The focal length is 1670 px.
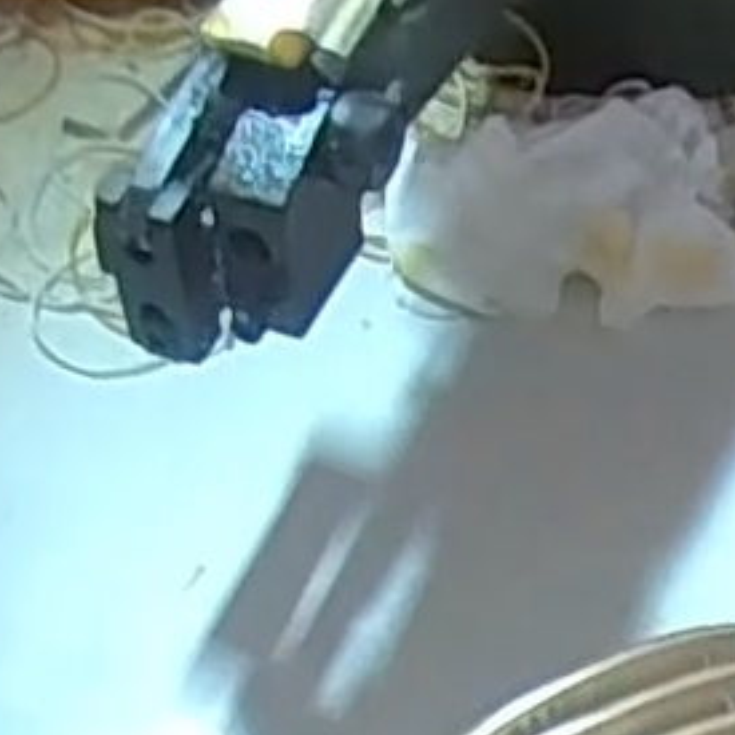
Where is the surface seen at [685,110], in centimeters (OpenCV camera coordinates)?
(11.0, -8.9, 58.1)

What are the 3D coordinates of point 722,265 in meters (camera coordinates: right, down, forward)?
(0.113, -0.033, 0.538)

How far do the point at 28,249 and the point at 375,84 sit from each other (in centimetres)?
23.5

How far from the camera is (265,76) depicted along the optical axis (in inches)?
13.99

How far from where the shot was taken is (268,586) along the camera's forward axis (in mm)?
480

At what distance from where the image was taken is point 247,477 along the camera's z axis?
20.01 inches

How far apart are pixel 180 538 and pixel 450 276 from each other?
0.125 meters

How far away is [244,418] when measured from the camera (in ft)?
1.705

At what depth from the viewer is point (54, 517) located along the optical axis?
0.501 metres

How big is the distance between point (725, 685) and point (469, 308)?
19.3cm

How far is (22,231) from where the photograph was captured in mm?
572

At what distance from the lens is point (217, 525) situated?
0.497 meters

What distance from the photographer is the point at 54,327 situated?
539mm

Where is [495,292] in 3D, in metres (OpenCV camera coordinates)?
(0.041, -0.024, 0.543)

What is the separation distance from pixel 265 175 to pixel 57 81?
0.962 ft

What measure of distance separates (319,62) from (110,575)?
0.641 feet

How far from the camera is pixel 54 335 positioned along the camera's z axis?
1.765ft
